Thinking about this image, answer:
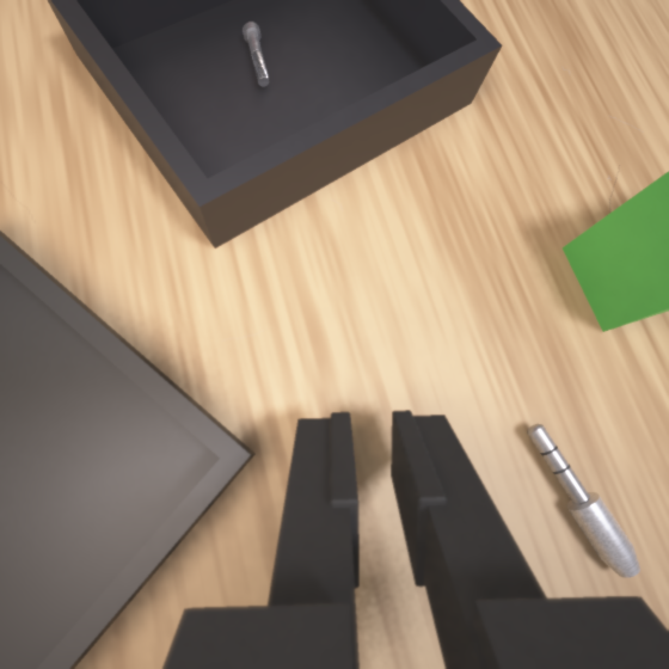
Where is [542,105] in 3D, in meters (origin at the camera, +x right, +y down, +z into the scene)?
(0.103, -0.113, 0.200)

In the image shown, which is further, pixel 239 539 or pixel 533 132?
pixel 533 132

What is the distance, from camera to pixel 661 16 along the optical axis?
228mm

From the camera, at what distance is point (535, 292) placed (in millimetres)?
172

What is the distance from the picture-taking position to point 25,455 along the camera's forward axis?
0.13 m

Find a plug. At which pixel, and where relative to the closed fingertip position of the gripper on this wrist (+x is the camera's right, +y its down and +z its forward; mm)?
(588, 509), offset (76, 26, 16)

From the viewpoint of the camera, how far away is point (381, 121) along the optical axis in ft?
0.52

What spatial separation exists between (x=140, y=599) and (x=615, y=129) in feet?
0.93

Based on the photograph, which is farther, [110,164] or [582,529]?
[110,164]

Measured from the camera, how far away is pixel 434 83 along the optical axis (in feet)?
0.52

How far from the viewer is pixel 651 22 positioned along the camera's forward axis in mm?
226

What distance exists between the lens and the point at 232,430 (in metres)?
0.14

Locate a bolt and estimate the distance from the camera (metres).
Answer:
(256, 51), 0.178 metres

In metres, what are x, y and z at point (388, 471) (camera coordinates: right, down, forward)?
(0.020, 0.049, 0.146)

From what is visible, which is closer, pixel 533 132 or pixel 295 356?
pixel 295 356

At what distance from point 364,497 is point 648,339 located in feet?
0.45

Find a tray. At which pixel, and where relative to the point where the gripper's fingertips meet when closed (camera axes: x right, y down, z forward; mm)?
(301, 90), offset (-26, -144, 59)

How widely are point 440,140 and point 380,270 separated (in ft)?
0.24

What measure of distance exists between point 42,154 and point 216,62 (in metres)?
0.08

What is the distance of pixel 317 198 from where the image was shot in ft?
0.56
